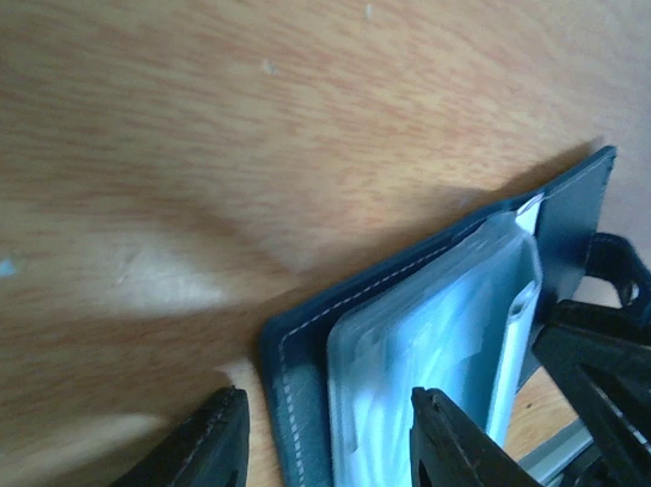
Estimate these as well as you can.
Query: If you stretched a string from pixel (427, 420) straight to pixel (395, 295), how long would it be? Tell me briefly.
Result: Pixel (427, 420) and pixel (395, 295) are 3.2 cm apart.
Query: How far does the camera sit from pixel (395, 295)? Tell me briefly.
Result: Pixel (395, 295) appears at a camera distance of 10.7 cm.
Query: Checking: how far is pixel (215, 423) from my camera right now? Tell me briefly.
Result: The depth of pixel (215, 423) is 7.8 cm.
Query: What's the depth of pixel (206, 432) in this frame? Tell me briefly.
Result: Looking through the camera, pixel (206, 432) is about 7.3 cm away.
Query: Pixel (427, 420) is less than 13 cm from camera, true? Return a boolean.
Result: True
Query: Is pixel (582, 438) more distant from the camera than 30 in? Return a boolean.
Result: False
